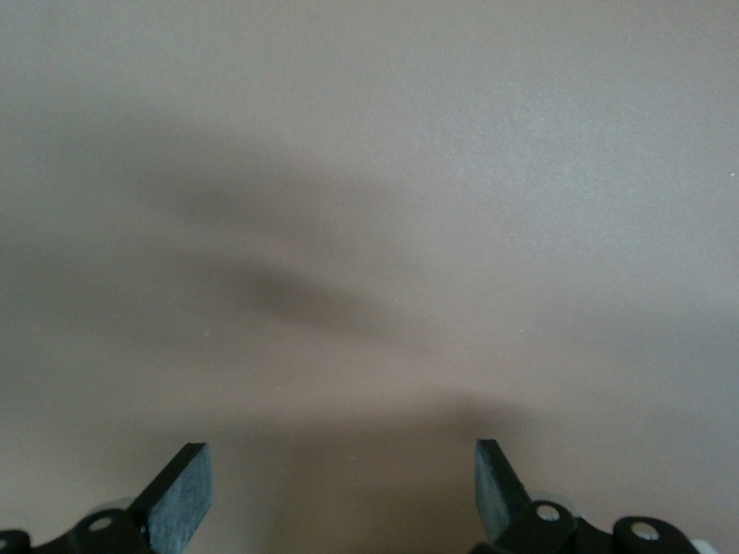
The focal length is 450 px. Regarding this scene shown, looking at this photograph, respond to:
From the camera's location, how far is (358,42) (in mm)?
261

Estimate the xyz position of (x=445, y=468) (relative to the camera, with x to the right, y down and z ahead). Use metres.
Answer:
(0.055, 0.142, 0.341)

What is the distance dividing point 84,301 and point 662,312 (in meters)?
0.397

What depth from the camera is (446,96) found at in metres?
0.270

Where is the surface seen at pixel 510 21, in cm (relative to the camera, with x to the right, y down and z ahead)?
(8.0, -15.2, 25.8)

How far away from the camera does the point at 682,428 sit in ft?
1.089

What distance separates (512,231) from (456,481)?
197 mm

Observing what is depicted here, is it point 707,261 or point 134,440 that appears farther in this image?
point 134,440

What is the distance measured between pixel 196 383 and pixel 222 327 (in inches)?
1.93

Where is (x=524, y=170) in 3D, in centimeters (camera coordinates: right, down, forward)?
(9.6, -7.1, 28.1)

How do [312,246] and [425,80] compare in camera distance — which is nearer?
[425,80]

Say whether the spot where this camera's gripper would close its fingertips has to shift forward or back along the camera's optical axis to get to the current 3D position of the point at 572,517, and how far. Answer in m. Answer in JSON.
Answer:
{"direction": "back", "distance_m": 0.062}

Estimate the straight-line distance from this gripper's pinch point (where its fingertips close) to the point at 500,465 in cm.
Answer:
6.0

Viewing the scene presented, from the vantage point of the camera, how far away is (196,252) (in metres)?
0.295

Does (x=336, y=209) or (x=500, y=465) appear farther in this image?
(x=336, y=209)

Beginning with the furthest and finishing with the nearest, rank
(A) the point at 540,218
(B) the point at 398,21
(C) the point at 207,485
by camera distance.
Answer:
(A) the point at 540,218
(B) the point at 398,21
(C) the point at 207,485

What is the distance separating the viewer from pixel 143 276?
299mm

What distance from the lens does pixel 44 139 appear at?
0.275 metres

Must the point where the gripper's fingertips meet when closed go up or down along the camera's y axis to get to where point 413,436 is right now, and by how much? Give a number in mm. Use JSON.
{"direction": "down", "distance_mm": 53}

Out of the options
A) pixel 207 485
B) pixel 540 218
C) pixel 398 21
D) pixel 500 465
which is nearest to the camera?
pixel 500 465

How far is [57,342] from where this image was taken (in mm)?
312

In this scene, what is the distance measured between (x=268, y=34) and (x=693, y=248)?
0.993 ft

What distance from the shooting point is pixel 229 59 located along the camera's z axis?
0.263m

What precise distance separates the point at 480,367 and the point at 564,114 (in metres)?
0.174

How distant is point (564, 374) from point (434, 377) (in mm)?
93

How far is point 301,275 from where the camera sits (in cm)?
29.9

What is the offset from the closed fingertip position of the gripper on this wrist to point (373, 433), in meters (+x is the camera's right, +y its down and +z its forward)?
(0.011, 0.050, 0.168)
